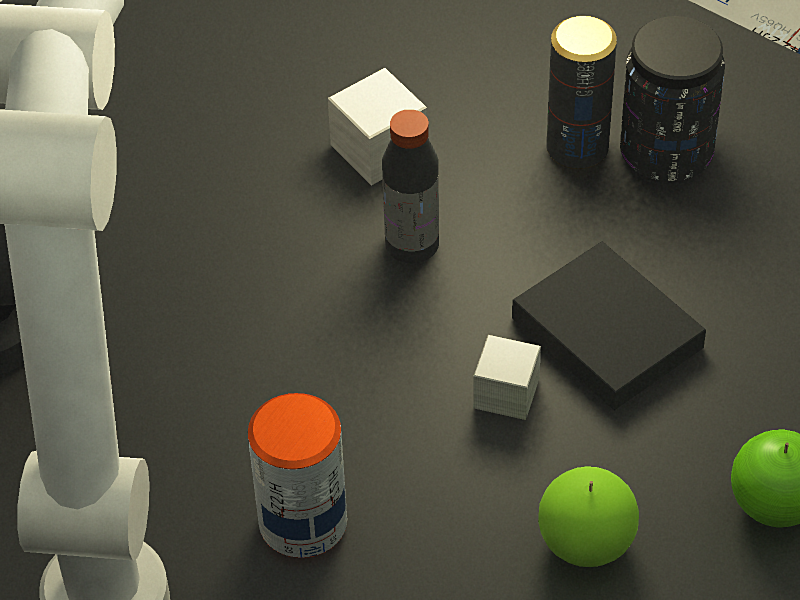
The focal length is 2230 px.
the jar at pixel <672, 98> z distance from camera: 5.9 feet
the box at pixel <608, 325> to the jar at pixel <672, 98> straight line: 0.6 feet
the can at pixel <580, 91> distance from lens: 6.0 feet
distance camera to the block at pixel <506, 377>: 5.6 feet
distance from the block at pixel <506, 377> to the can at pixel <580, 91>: 0.9 feet
